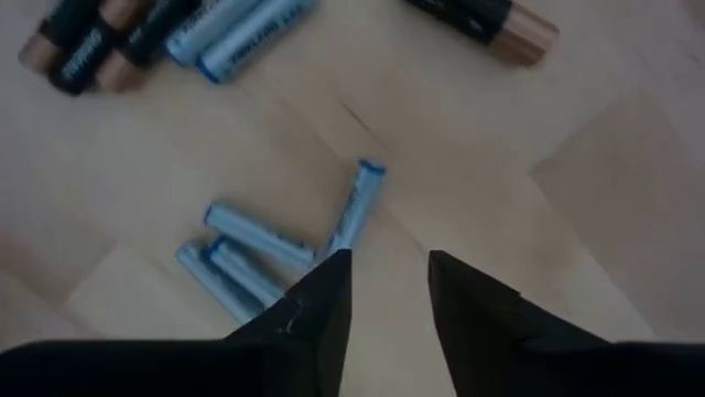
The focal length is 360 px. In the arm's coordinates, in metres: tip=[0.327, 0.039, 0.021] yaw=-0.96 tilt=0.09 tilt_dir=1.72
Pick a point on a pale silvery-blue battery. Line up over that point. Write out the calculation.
Pale silvery-blue battery: pixel (370, 171)
Going straight down, the gripper lands at: (389, 226)
Error right in the picture ≈ -0.007 m
Error up in the picture ≈ 0.023 m
Picture right, in the arm's axes = (cos(yaw), sin(yaw)) = (cos(-0.96), sin(-0.96)) = (0.574, -0.819)
Picture up, in the arm's axes = (-sin(yaw), cos(yaw)) = (0.819, 0.574)
Move = error right * picture right + error up * picture up = -0.007 * (0.574, -0.819) + 0.023 * (0.819, 0.574) = (0.015, 0.019) m
New position = tip + move = (0.327, 0.039) + (0.015, 0.019) = (0.342, 0.058) m
Distance to move = sqrt(0.015^2 + 0.019^2) = 0.024 m
Lined up before moving (within 0.02 m)? 0.024 >= 0.02, so no
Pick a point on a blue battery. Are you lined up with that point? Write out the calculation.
Blue battery: pixel (240, 303)
Going straight down, the gripper lands at: (389, 226)
Error right in the picture ≈ -0.056 m
Error up in the picture ≈ -0.030 m
Picture right, in the arm's axes = (cos(yaw), sin(yaw)) = (cos(-0.96), sin(-0.96)) = (0.574, -0.819)
Picture up, in the arm's axes = (-sin(yaw), cos(yaw)) = (0.819, 0.574)
Move = error right * picture right + error up * picture up = -0.056 * (0.574, -0.819) + (-0.030) * (0.819, 0.574) = (-0.057, 0.029) m
New position = tip + move = (0.327, 0.039) + (-0.057, 0.029) = (0.270, 0.068) m
Distance to move = sqrt((-0.057)^2 + 0.029^2) = 0.064 m
Lined up (within 0.02 m)? 0.064 >= 0.02, so no
